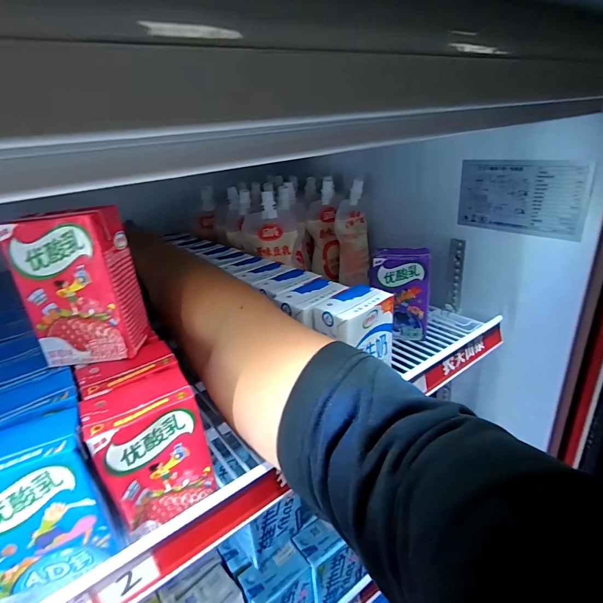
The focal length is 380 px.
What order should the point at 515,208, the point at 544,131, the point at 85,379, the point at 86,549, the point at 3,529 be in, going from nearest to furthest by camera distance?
the point at 3,529 → the point at 86,549 → the point at 85,379 → the point at 544,131 → the point at 515,208

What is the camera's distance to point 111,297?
0.877ft

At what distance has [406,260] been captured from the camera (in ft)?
1.431

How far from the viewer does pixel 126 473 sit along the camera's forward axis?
23.7 centimetres

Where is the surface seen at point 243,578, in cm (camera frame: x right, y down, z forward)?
(-5.8, 27.9, 38.5)

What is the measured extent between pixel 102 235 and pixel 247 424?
163mm

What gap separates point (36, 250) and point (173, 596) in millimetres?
354

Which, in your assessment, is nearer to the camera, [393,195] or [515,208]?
[515,208]

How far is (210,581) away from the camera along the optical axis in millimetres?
384

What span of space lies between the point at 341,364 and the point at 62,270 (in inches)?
7.89

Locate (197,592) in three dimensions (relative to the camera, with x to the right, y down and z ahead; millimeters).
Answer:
(-102, 287, 377)

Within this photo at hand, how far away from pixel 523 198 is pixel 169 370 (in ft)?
1.336

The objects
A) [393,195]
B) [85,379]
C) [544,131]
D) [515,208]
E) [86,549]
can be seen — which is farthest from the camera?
[393,195]

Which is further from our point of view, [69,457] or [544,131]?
[544,131]

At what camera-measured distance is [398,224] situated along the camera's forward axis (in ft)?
1.927

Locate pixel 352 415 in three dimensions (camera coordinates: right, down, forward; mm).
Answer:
(31, 69, 233)

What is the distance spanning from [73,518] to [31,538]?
0.071 feet

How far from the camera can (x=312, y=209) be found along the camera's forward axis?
0.576m

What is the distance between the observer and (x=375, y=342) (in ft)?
1.170

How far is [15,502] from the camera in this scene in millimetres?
205

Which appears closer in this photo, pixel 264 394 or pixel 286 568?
pixel 264 394

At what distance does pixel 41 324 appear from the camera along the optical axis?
272 millimetres

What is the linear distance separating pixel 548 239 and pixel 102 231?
0.432m
